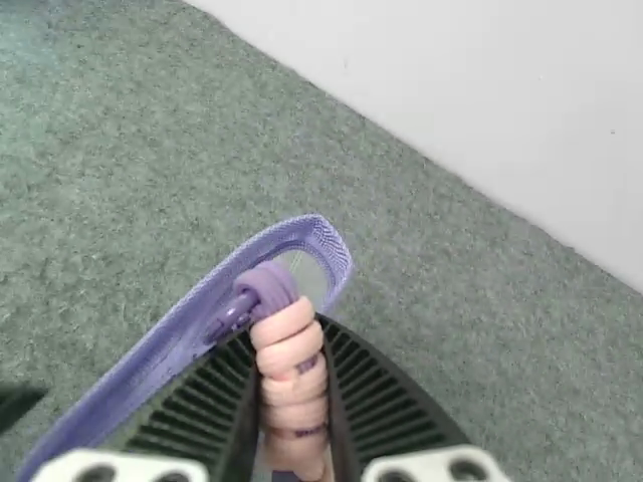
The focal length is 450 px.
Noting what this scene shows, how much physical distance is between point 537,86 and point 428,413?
379 mm

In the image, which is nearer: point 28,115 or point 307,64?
point 28,115

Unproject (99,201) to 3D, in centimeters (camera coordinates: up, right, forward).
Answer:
(3.3, -18.8, 36.9)

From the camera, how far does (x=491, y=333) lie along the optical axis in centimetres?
41.5

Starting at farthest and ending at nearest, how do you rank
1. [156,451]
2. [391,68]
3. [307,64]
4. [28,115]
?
[307,64], [391,68], [28,115], [156,451]

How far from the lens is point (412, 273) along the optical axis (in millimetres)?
421

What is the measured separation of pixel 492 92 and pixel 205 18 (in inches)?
12.37

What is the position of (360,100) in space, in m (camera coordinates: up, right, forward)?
(0.151, 0.031, 0.487)

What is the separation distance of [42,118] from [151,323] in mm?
207

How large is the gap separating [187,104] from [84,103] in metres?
0.087

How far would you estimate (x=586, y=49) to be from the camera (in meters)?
0.352

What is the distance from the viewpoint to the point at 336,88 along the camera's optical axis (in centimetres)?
49.0

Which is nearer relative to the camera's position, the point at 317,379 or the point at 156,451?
the point at 156,451

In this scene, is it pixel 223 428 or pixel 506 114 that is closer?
pixel 223 428

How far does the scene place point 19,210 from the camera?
347 millimetres

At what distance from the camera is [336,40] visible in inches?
17.65

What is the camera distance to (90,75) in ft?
1.382

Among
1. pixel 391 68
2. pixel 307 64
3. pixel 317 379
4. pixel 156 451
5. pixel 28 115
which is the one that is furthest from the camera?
pixel 307 64

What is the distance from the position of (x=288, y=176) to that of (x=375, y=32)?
0.156 metres

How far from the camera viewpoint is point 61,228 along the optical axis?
13.81 inches

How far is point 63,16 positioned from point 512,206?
0.497 metres

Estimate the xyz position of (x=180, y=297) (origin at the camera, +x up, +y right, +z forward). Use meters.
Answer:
(-0.043, -0.117, 0.352)

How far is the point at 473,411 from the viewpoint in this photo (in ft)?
1.235
